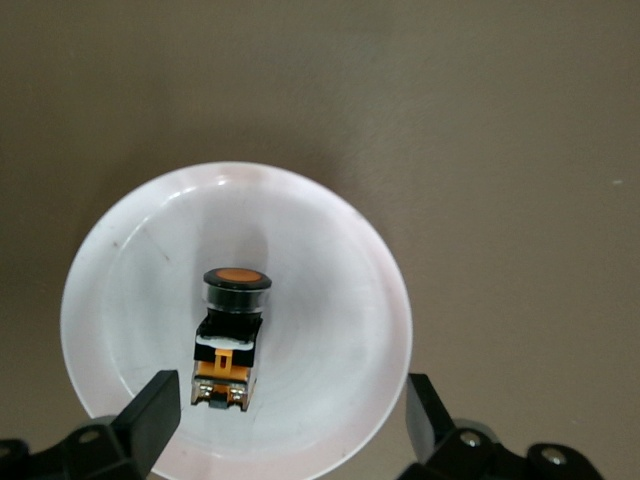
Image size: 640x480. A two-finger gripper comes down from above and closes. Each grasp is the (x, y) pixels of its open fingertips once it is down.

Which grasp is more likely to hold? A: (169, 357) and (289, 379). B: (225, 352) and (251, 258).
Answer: A

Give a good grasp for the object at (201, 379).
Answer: [[186, 323], [280, 340]]

